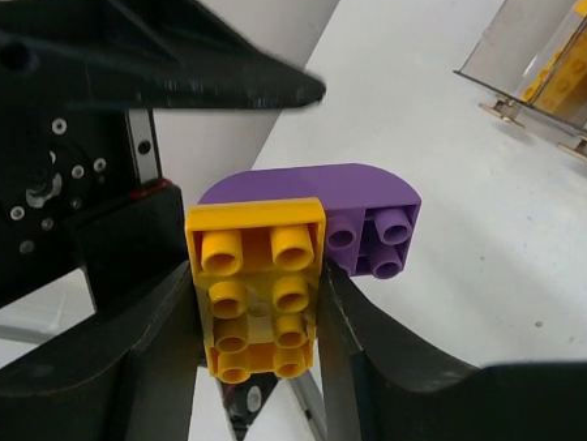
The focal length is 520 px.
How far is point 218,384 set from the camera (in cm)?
71.6

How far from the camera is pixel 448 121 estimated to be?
0.488m

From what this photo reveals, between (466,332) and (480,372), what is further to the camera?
(466,332)

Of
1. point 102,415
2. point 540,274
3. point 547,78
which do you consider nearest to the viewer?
point 102,415

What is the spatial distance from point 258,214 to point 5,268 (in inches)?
4.67

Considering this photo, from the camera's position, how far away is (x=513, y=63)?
41.6cm

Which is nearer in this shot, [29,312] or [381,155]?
[381,155]

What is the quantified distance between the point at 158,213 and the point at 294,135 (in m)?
0.539

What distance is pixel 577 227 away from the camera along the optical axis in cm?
35.6

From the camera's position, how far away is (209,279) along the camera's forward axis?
0.415 ft

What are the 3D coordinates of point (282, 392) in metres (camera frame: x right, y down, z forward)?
(-0.013, 0.193, 0.586)

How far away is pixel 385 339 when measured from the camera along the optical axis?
8.8 cm

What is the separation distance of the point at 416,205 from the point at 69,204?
13.1 cm

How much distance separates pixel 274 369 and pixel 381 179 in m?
0.063

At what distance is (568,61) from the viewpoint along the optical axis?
1.143ft

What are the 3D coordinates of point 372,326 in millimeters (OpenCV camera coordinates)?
(14, 19, 94)

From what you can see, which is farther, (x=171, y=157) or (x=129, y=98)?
(x=171, y=157)

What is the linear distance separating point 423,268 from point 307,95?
350mm

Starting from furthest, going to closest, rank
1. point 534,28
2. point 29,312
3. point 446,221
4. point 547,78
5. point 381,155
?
point 29,312, point 381,155, point 446,221, point 534,28, point 547,78

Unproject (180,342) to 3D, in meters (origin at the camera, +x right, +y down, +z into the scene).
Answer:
(-0.024, 0.026, 0.109)

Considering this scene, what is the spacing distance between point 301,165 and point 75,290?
447 mm

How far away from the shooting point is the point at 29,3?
0.482 feet

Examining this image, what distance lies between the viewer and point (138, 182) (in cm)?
21.1
